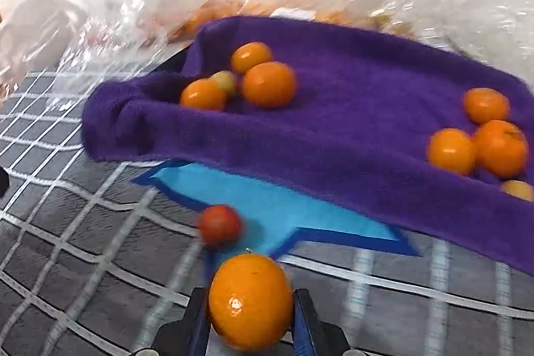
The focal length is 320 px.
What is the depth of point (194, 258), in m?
0.16
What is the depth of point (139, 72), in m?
0.30
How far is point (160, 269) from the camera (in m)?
0.16
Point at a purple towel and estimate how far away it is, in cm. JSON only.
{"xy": [362, 117], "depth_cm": 21.9}
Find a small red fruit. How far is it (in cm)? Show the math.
Pixel: (219, 223)
Edges: (198, 229), (241, 219)
Span in pixels = sqrt((241 - 198)**2 + (229 - 219)**2) = 44 px
Actual span ~ 2.1 cm
Depth = focal length * actual span / span in pixels = 320 * 2.1 / 44 = 15.3 cm
